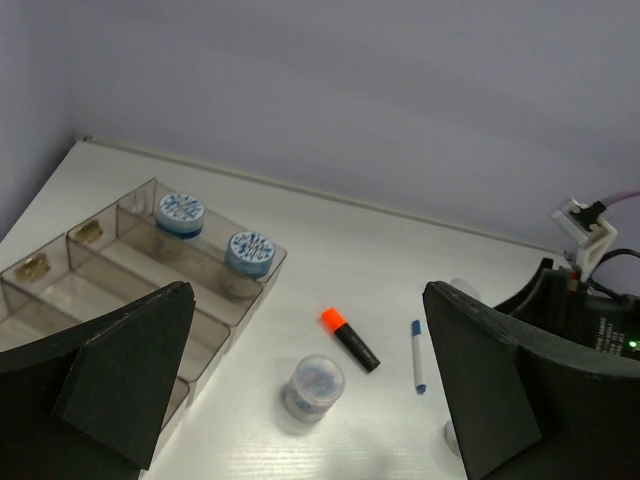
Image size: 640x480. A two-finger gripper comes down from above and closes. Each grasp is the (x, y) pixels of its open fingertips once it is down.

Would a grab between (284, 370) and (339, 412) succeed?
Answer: Yes

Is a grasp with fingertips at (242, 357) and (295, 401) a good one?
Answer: No

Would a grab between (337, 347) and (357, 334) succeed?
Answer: Yes

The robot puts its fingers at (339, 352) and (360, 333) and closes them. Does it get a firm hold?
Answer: Yes

